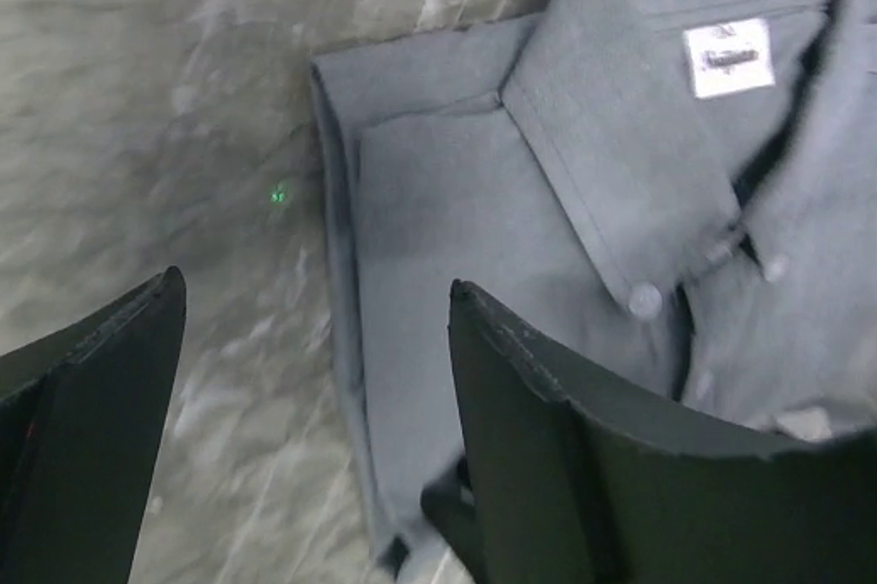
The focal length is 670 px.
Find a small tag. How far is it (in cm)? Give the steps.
Location: (728, 55)
Opposite edges: (724, 25), (736, 91)
Span in the image = sqrt((736 - 724)**2 + (91 - 25)**2) = 67 px
Actual span ~ 2.5 cm
Distance = focal length * actual span / span in the image = 670 * 2.5 / 67 = 25.0 cm
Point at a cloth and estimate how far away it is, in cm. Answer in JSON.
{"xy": [544, 158], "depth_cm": 21.2}
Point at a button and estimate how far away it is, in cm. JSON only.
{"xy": [645, 300], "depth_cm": 22.8}
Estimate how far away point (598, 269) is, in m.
0.23
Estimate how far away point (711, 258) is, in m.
0.24
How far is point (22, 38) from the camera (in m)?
0.15
